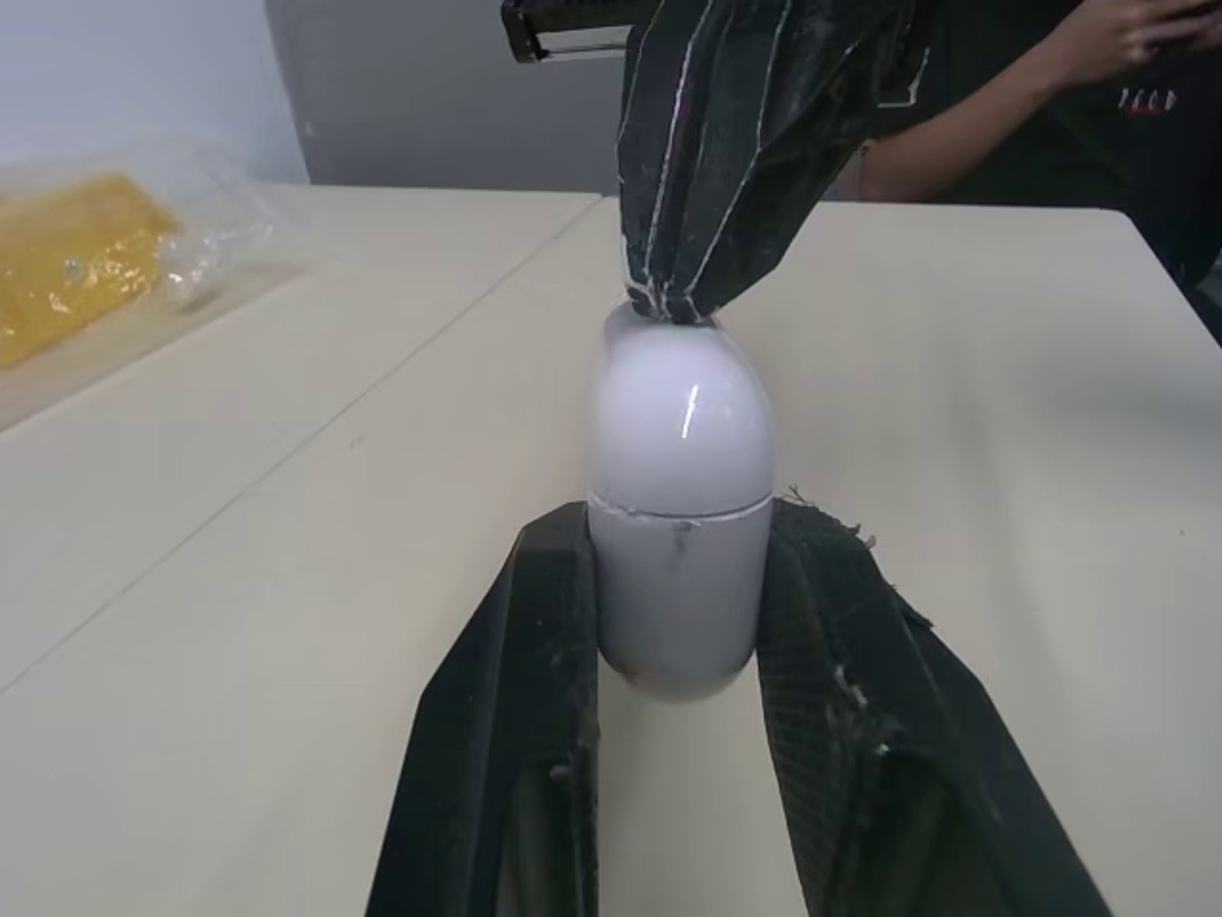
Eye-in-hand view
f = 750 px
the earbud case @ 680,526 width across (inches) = 0.8
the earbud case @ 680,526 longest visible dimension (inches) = 1.7
